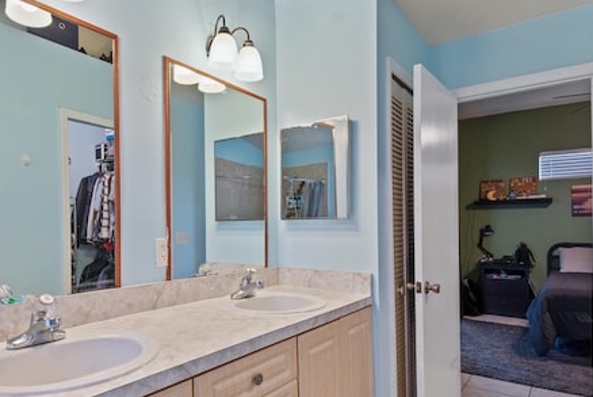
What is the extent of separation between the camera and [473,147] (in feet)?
19.1

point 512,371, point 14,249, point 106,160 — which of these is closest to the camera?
point 14,249

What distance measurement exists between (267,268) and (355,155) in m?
0.74

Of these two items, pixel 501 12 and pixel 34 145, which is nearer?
pixel 34 145

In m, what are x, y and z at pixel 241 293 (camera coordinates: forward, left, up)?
(1.77, 0.26, -0.44)

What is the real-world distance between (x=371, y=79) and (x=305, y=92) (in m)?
0.38

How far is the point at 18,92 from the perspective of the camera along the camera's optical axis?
1.18 meters

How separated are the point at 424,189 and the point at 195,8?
4.45 ft

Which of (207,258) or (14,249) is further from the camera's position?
(207,258)

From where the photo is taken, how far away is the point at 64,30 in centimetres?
130

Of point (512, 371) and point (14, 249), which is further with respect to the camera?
point (512, 371)

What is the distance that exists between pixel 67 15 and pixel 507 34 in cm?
237

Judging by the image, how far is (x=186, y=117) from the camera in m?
1.74

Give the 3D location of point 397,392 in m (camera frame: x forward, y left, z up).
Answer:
(1.96, -0.50, -0.97)

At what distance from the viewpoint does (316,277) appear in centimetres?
204

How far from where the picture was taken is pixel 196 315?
1.43 m

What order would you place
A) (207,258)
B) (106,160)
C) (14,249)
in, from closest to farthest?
(14,249) → (106,160) → (207,258)

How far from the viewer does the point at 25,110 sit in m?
1.19

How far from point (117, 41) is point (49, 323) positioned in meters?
1.03

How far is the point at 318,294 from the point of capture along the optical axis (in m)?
1.88

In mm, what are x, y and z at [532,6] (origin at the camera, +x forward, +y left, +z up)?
(2272, -1238, 1010)

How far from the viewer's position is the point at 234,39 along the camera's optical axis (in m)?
2.02

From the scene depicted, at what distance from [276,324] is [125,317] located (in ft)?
1.82
